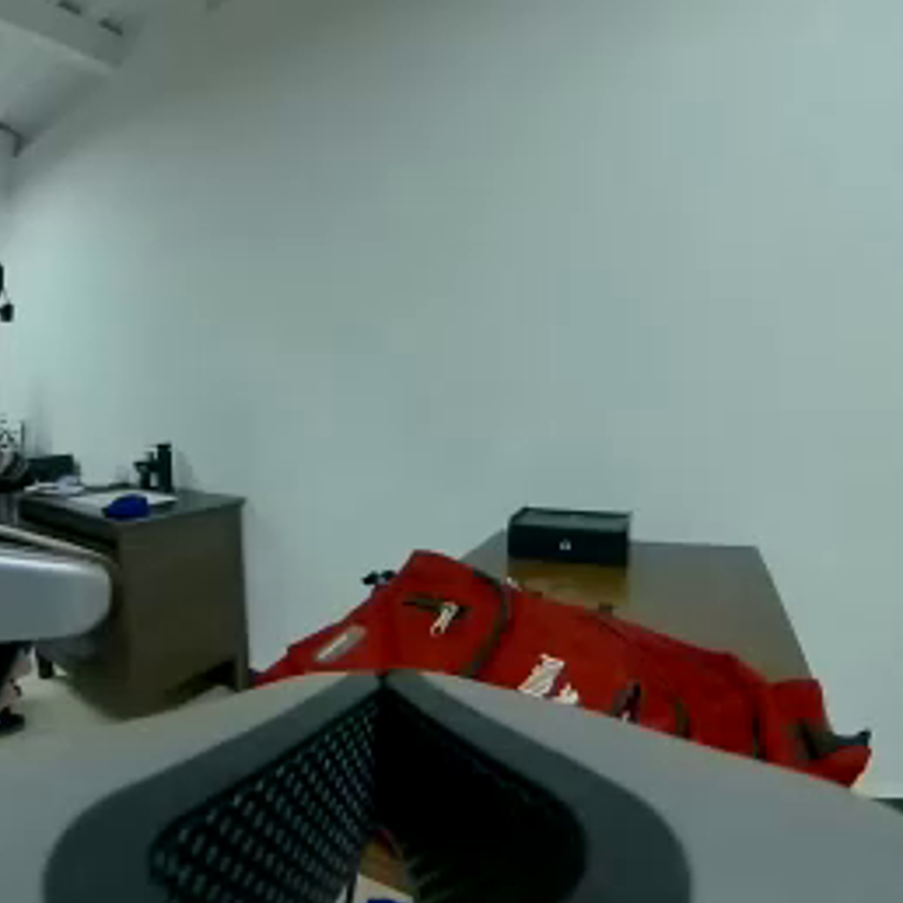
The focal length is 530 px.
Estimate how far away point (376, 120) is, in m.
1.427
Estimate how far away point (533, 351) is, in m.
1.223
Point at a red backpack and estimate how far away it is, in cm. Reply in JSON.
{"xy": [439, 614], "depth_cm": 50.5}
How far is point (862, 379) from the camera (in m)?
0.864
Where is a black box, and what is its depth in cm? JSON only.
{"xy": [540, 533], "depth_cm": 103.1}
